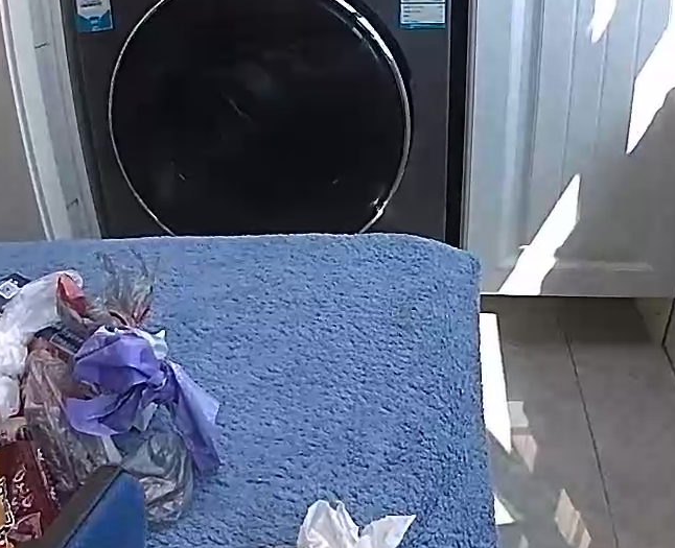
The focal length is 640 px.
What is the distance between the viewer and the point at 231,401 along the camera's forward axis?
1.273 ft

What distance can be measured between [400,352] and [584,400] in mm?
735

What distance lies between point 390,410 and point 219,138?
69.7 cm

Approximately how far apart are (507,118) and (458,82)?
93 millimetres

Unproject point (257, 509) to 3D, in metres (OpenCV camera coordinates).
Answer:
(-0.044, 0.121, 0.317)

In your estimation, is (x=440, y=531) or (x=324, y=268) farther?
(x=324, y=268)

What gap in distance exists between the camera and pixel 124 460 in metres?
0.312

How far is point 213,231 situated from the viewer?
105.4 cm

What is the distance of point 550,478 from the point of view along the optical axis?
0.893 meters

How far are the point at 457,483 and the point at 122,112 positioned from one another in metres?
0.847

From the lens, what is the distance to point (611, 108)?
90.6cm

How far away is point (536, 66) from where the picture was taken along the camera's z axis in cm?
89.2

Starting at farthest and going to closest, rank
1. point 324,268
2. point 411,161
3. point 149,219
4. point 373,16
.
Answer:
point 149,219, point 411,161, point 373,16, point 324,268

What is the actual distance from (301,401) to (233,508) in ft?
0.288

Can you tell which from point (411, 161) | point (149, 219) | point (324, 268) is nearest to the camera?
point (324, 268)

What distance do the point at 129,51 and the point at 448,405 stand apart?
2.579ft

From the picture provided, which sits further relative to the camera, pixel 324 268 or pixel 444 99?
pixel 444 99

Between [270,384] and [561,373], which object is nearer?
[270,384]

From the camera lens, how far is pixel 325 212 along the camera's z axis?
3.301 feet

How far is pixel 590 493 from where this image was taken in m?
0.858

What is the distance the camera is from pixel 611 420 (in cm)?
98.1

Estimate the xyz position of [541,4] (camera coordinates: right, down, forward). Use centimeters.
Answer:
(28.7, -39.5, 84.3)

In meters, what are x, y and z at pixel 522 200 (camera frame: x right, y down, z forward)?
(0.299, -0.120, 1.009)
